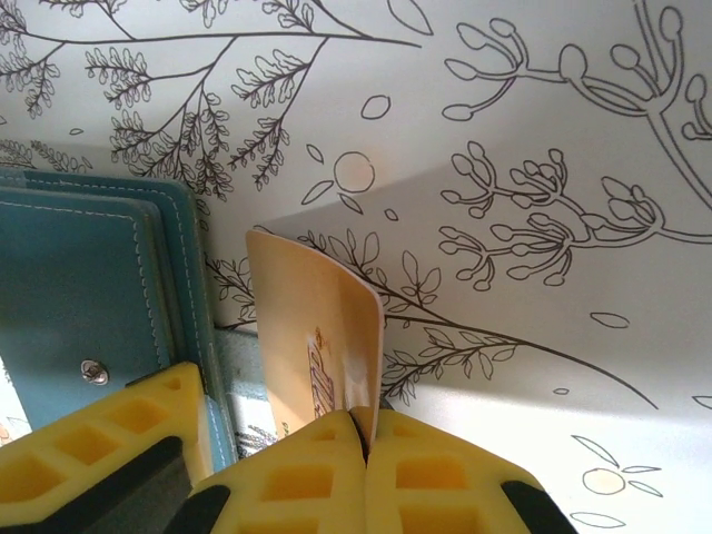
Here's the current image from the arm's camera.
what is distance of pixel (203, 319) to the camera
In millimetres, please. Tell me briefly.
113mm or so.

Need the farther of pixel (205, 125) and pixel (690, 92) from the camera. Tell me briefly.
I think pixel (205, 125).

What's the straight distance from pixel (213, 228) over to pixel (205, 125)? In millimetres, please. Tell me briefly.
Roughly 25mm in a straight line.

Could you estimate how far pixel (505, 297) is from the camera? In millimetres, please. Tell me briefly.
About 90mm from the camera.

